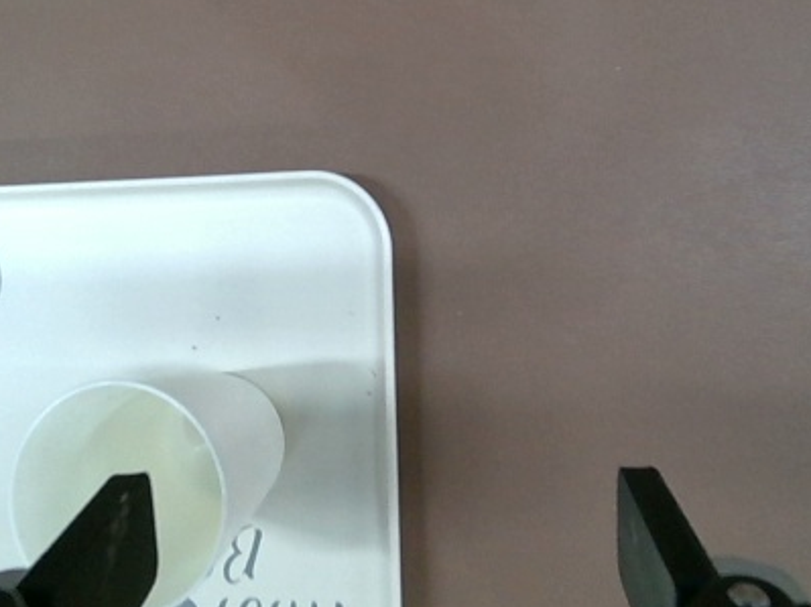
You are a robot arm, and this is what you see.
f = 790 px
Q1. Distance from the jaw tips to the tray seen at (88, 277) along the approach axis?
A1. Around 7.3 inches.

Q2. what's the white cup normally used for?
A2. holding drinks

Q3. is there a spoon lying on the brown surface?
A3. no, there's no spoon on the brown surface.

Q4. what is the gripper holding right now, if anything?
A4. nothing, its jaws are open

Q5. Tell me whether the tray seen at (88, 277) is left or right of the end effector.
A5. Left.

